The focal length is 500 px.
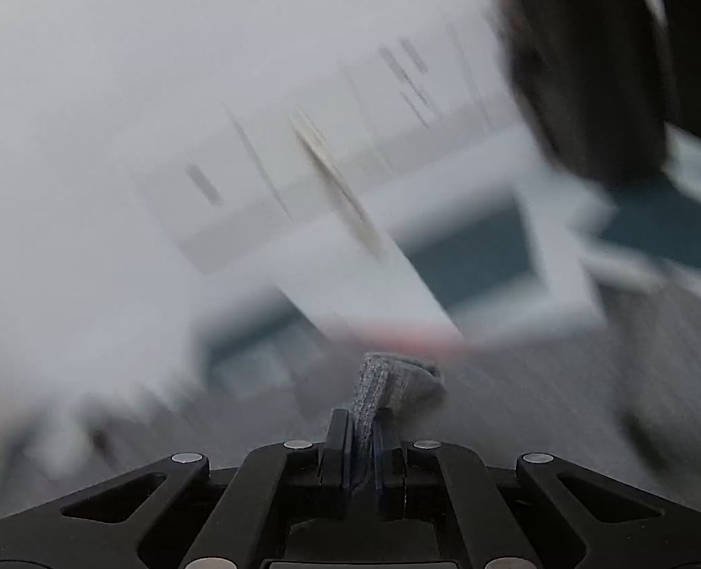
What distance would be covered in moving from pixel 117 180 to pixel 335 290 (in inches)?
7.35

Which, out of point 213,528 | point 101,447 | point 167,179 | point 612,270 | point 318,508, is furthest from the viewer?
point 167,179

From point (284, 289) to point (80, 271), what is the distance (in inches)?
6.88

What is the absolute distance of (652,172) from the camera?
308 millimetres

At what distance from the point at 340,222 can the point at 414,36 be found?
0.508 ft

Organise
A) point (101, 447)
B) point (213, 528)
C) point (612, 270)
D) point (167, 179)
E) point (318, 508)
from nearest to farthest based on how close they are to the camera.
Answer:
point (213, 528) < point (318, 508) < point (612, 270) < point (101, 447) < point (167, 179)

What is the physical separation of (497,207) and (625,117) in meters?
0.117

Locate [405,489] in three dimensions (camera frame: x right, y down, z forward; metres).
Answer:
(0.010, 0.038, 0.090)

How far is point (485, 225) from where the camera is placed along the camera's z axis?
35.2 centimetres

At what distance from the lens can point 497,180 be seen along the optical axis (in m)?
0.396

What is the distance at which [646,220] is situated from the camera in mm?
284

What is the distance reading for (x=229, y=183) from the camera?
37.0 centimetres

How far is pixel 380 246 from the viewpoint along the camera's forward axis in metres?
0.388

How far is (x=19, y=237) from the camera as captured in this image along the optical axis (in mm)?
358

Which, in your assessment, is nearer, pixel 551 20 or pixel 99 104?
pixel 551 20

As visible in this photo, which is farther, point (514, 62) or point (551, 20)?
point (514, 62)

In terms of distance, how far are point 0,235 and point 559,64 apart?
0.451 m

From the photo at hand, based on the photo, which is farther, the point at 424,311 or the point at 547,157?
the point at 547,157

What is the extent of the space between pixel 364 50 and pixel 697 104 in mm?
273

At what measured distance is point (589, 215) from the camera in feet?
1.024

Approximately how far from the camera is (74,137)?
330 mm

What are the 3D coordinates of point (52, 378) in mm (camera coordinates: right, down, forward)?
(-288, 89, 427)

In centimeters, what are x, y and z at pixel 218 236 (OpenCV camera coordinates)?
(-10.4, -3.8, 39.0)
